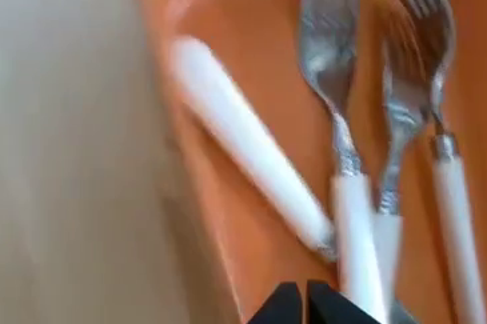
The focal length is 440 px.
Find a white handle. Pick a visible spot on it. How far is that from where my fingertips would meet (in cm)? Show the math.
Where the fingertips would meet: pixel (303, 299), depth ≈ 10.9 cm
White handle: pixel (216, 100), depth ≈ 14.4 cm
Forward = object depth - fingertip depth = 14.4 - 10.9 = 3.5 cm
Right of the fingertips ≈ -2.5 cm
Down from the fingertips ≈ -6.0 cm
Straight-line distance = √(forward² + right² + down²) = √(3.5² + (-2.5)² + (-6.0)²) = 7.4 cm
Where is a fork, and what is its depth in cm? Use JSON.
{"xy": [331, 50], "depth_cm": 16.6}
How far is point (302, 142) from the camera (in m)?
0.17
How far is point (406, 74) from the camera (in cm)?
17.5
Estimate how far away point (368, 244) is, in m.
0.16
